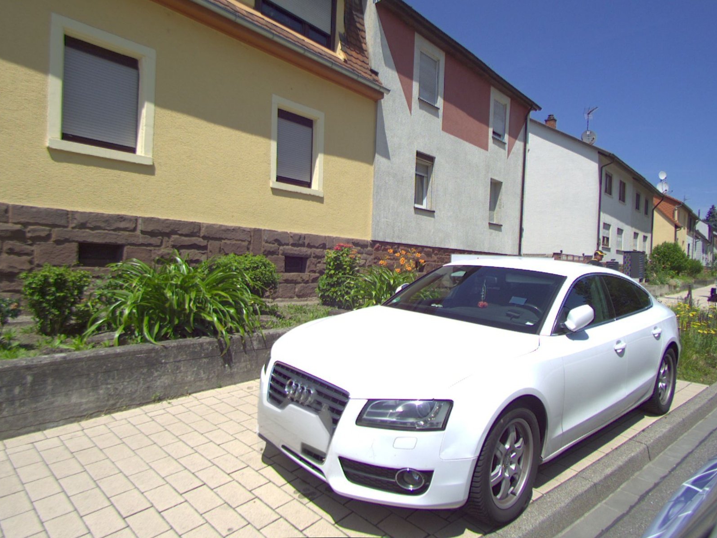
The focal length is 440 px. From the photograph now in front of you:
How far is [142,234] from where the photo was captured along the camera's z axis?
651 cm

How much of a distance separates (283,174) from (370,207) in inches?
98.7

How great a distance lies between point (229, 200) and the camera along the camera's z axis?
765cm

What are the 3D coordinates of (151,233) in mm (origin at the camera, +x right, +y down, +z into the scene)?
(-3139, -522, 6604)

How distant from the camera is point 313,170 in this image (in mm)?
9238

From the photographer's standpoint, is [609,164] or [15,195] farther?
[609,164]

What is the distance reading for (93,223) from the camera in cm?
599

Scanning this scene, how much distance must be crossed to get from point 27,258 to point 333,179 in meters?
5.73

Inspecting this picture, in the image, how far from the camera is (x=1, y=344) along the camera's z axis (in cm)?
404

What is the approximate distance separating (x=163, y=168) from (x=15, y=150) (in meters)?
1.89

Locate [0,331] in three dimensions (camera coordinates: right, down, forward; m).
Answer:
(-3.77, 0.63, 4.52)

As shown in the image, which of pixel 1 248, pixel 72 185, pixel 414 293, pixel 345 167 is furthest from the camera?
pixel 345 167

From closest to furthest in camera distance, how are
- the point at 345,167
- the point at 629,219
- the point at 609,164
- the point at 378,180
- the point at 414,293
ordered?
the point at 414,293, the point at 345,167, the point at 378,180, the point at 609,164, the point at 629,219

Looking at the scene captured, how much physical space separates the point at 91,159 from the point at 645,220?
3680 centimetres

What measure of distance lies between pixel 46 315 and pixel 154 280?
1.18 metres

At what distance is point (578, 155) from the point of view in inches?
990

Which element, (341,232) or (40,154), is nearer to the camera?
(40,154)

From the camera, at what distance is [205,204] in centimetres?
731

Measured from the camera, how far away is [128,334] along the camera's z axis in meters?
4.53

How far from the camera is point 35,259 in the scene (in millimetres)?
5506

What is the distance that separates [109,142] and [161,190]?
36.8 inches

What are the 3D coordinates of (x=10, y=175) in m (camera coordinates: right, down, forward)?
(-4.32, -1.12, 5.32)

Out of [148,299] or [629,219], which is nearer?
[148,299]
